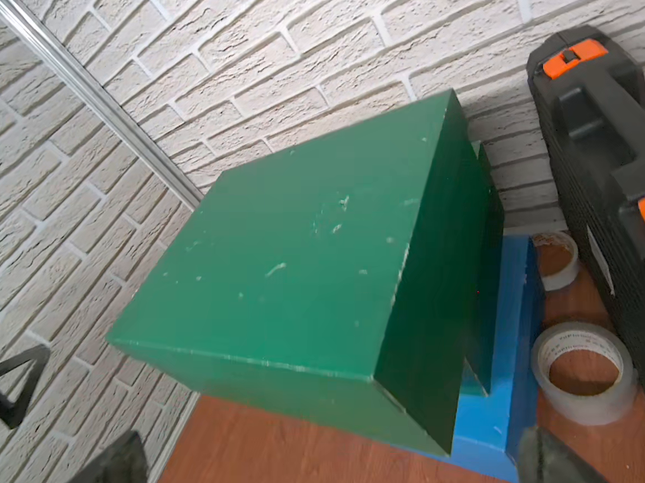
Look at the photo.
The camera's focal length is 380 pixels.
**Question:** What lateral offset separates the green shoebox at (304, 306) from the gripper's fingertips, in cm?
**Answer:** left 2.6

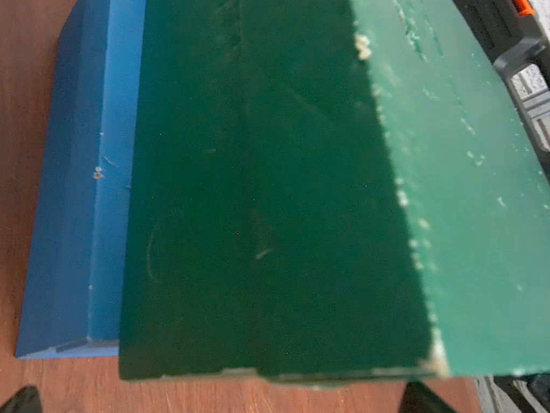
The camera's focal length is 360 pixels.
**Question:** What lateral offset separates the blue box at (76, 262) from the gripper's fingertips, in cm?
**Answer:** left 6.8

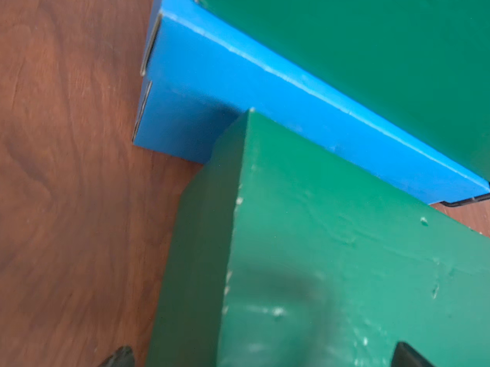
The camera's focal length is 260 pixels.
**Question:** What lateral offset separates the blue box at (210, 73) from the gripper's fingertips, in cm?
**Answer:** left 2.7

